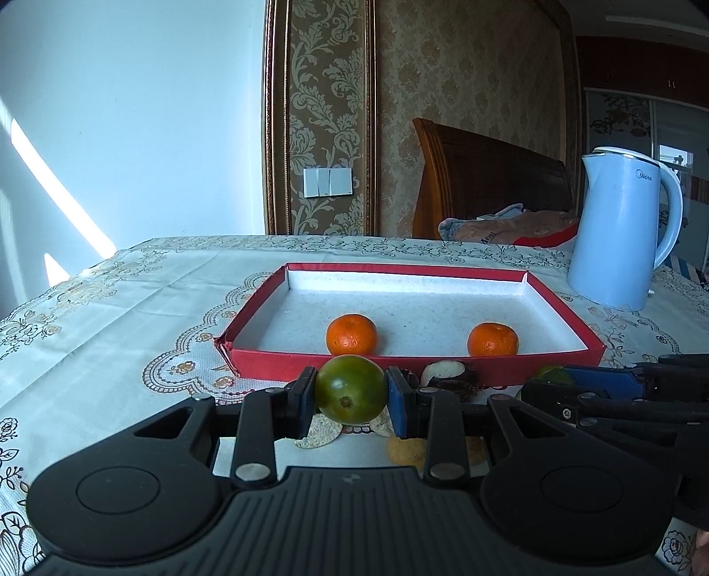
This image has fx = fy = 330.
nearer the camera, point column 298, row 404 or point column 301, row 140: point column 298, row 404
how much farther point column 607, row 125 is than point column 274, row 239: 1.678 metres
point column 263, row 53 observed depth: 0.743 metres
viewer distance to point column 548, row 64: 1.772 metres
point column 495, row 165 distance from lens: 1.469 metres
